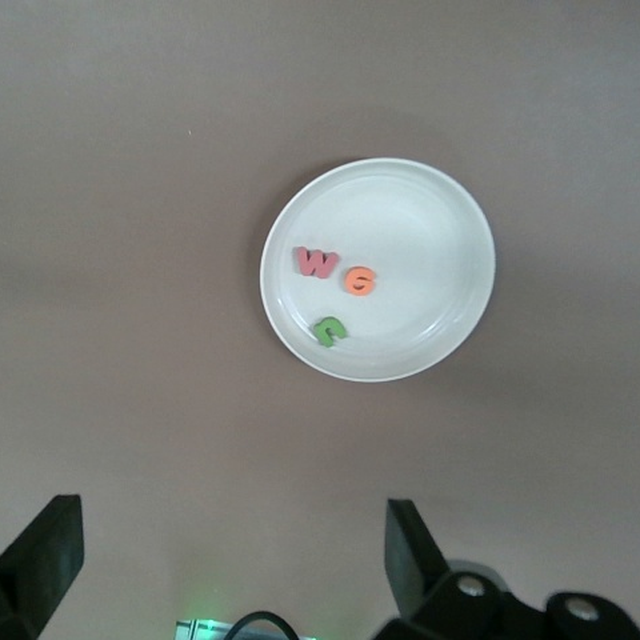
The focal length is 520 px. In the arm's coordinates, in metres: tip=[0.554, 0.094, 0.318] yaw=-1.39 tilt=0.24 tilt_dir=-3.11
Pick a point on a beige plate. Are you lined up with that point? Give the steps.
Beige plate: pixel (430, 227)
Spot straight below the gripper: (268, 271)
Gap right in the picture ≈ 0.138 m
Gap up in the picture ≈ 0.035 m
Picture right, in the arm's axes = (cos(yaw), sin(yaw)) = (cos(-1.39), sin(-1.39)) = (0.180, -0.984)
Picture up, in the arm's axes = (-sin(yaw), cos(yaw)) = (0.984, 0.180)
Move = gap right × picture right + gap up × picture up = 0.138 × (0.180, -0.984) + 0.035 × (0.984, 0.180) = (0.059, -0.129) m
Goal = tip + move = (0.554, 0.094) + (0.059, -0.129) = (0.613, -0.035) m
Length of the move = √(0.059² + (-0.129)²) = 0.142 m
Lined up (within 0.02 m)? 0.142 ≥ 0.02, so no
